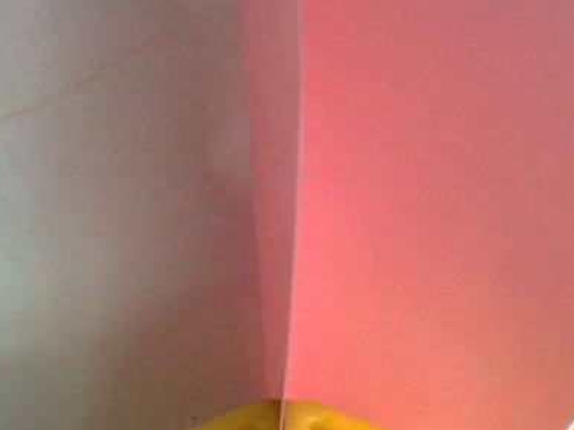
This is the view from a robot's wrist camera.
Query: Could you estimate how far the point at x=275, y=235 is from the camera? [cm]
Result: 10.2 cm
Query: At what distance from the camera does the point at x=296, y=35 appear? [cm]
Result: 9.3 cm
Query: At what distance from the camera does the point at x=169, y=53 appear? [cm]
Result: 9.0 cm
Query: Report the depth value at the point at x=504, y=385. [cm]
Result: 10.2 cm
Query: What's the distance to the point at x=302, y=5 from the camera position? [cm]
Result: 9.1 cm
Query: What's the depth to the point at x=190, y=70? [cm]
Result: 9.3 cm
Query: Estimate the camera's range to the point at x=390, y=127. [cm]
Result: 9.3 cm
Query: Calculate the distance from the point at x=169, y=53 to the point at x=275, y=235. [cm]
Result: 3.5 cm
